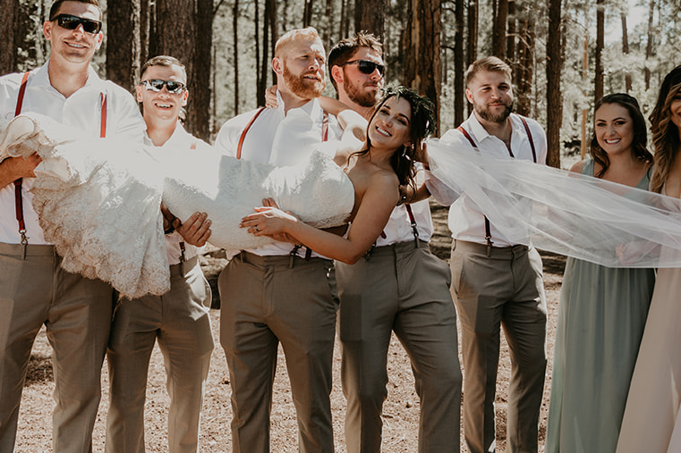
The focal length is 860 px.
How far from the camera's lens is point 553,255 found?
12.8 metres

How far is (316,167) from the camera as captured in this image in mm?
3635

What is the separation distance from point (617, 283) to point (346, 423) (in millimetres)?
1438

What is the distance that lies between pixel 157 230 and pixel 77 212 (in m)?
0.33

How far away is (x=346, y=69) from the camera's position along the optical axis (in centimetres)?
411

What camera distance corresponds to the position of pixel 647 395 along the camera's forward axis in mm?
3809

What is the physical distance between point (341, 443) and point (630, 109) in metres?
2.64

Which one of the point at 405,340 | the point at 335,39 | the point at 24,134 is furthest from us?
the point at 335,39

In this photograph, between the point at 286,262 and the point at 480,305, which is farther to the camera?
the point at 480,305

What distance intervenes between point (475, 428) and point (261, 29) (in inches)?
1932

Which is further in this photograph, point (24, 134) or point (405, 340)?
point (405, 340)

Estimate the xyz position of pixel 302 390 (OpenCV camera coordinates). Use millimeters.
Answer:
(-159, 706, 3819)

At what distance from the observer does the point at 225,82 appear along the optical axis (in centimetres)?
5079

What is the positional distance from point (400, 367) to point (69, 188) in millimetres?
4129

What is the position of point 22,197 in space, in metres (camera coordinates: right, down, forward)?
(-1.30, -0.12, 3.60)

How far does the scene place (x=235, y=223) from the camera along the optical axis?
3538 mm

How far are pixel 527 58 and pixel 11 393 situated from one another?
19603 mm

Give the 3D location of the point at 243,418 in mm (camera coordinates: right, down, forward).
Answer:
(-419, 834, 3877)

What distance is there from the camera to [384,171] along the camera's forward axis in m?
3.70

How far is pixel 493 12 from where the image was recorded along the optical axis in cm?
2618

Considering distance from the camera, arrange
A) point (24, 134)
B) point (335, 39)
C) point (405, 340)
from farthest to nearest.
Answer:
point (335, 39)
point (405, 340)
point (24, 134)

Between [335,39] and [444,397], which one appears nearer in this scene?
[444,397]

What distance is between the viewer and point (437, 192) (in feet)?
13.4
